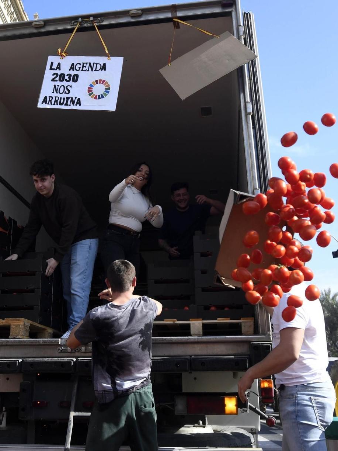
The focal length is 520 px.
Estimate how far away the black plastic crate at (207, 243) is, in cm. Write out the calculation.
Edge pixels: (193, 243), (218, 243)
Actual span ≈ 21.2 cm
Span in pixels = 218 - 193 = 25 px
Depth = focal length · actual span / span in pixels = 520 · 21.2 / 25 = 441.0 cm
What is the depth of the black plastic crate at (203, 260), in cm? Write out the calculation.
Edge pixels: (193, 261), (216, 261)
Actual span ≈ 18.3 cm
Span in pixels = 216 - 193 = 23 px
Depth = focal length · actual span / span in pixels = 520 · 18.3 / 23 = 413.7 cm
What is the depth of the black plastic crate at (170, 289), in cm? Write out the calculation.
Edge pixels: (147, 288), (194, 288)
Actual span ≈ 39.9 cm
Span in pixels = 194 - 147 = 47 px
Depth = focal length · actual span / span in pixels = 520 · 39.9 / 47 = 441.4 cm
